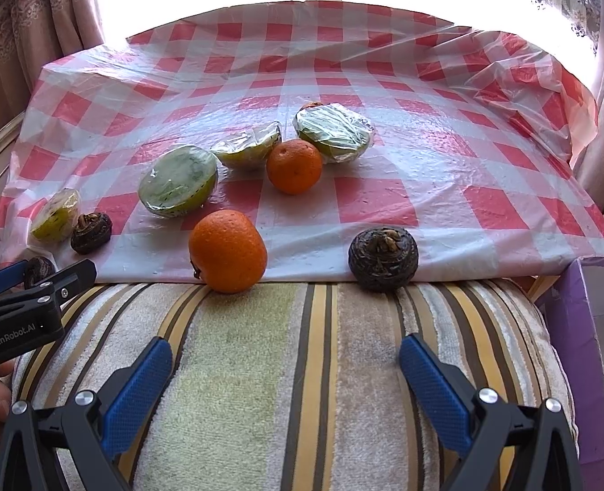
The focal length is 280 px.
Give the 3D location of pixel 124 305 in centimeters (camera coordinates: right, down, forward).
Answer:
(-9.9, 3.3, 12.8)

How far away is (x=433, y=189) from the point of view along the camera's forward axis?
0.209 meters

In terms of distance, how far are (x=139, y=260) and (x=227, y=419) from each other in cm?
13.7

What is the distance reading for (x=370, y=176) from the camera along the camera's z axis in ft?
0.719

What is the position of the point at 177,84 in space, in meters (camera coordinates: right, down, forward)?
(-0.238, -0.323, 0.435)

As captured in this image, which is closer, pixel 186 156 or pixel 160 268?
pixel 160 268

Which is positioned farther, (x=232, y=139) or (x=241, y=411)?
(x=232, y=139)

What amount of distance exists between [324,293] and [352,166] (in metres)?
0.131

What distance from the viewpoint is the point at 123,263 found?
16.7 centimetres

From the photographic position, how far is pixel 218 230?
0.418 feet

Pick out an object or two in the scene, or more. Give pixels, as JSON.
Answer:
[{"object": "purple box", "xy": [578, 326]}]

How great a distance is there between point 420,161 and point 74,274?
291 millimetres

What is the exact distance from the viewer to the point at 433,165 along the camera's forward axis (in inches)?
9.22

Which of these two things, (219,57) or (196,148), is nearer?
(196,148)

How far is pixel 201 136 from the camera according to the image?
0.285m

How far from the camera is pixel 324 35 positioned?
1.583ft

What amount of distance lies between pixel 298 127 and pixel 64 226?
0.713ft

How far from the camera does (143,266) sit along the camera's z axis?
0.164 metres
